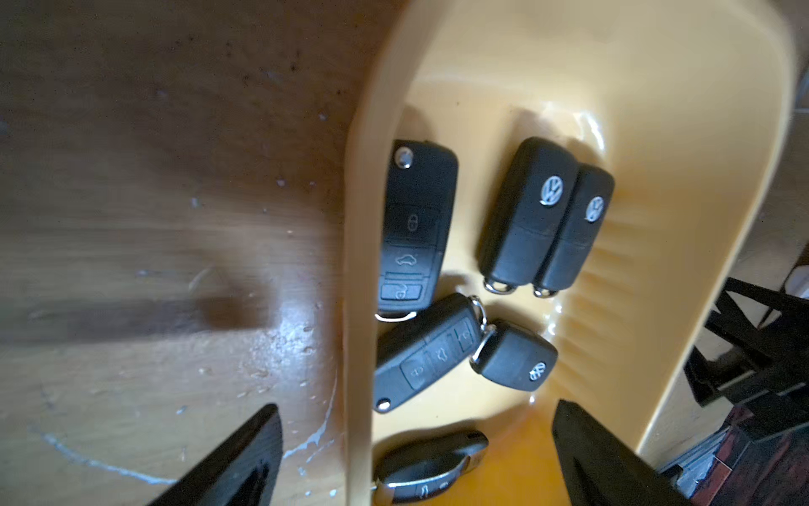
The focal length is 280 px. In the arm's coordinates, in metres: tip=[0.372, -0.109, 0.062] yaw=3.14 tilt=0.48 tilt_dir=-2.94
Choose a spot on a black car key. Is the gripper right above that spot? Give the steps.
Black car key: pixel (540, 178)
Where the gripper would land: (376, 346)
Gap right in the picture: about 0.077 m
Gap up in the picture: about 0.065 m
Picture right, in the arm's axes = (cos(yaw), sin(yaw)) = (cos(3.14), sin(3.14)) = (-1.000, 0.002)
Picture up, in the arm's axes = (-sin(yaw), cos(yaw)) = (-0.002, -1.000)
Move = gap right * picture right + gap up * picture up = 0.077 * (-1.000, 0.002) + 0.065 * (-0.002, -1.000) = (-0.077, -0.065) m
Goal = tip + move = (0.372, -0.109) + (-0.077, -0.065) = (0.295, -0.174) m
Length of the move = sqrt((-0.077)^2 + (-0.065)^2) = 0.101 m
Lined up (within 0.02 m)? 0.101 >= 0.02, so no
